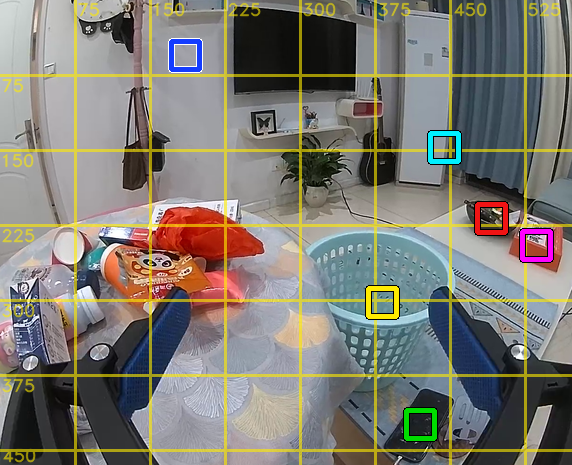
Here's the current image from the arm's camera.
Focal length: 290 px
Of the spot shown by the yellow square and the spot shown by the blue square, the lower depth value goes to the spot shown by the yellow square.
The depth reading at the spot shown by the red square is 98.6 cm.
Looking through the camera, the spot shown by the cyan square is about 233.9 cm away.
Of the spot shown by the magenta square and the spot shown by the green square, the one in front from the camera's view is the spot shown by the green square.
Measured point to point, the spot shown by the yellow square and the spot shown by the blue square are 180.2 cm apart.
